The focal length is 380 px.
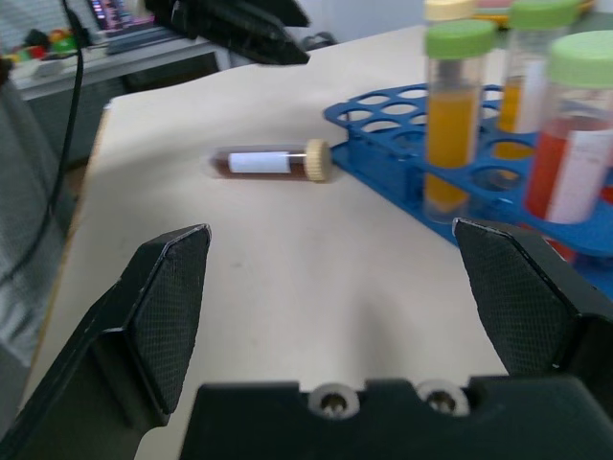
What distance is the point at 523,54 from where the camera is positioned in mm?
213

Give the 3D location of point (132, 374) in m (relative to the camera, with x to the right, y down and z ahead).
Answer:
(-0.029, 0.025, 0.064)

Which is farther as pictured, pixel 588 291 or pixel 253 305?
pixel 253 305

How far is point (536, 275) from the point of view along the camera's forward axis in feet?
0.225

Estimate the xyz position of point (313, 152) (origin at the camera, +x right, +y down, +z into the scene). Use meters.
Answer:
(0.009, -0.061, 0.298)

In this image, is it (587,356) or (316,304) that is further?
(316,304)

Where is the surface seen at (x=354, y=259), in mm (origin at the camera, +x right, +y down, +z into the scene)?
(33, 18, 234)

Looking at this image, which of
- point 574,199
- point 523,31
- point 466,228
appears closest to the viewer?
point 466,228

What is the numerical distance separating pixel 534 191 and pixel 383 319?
94 millimetres

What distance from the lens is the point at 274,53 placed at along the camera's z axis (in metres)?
0.255

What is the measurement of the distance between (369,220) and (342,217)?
0.020m

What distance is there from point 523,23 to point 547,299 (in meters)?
0.200

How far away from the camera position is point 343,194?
0.294 metres

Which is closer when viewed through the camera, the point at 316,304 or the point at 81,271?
the point at 316,304

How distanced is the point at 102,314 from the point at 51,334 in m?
0.212

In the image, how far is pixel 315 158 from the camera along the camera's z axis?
0.297m

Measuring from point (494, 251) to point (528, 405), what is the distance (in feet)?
0.141

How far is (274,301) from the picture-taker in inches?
8.56

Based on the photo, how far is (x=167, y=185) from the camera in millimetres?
354

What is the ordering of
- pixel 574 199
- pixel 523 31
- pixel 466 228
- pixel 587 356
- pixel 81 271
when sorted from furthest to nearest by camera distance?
pixel 81 271, pixel 523 31, pixel 574 199, pixel 466 228, pixel 587 356

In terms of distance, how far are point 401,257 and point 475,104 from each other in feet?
0.312

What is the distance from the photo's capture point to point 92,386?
5.8cm

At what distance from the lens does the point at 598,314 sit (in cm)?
5.9
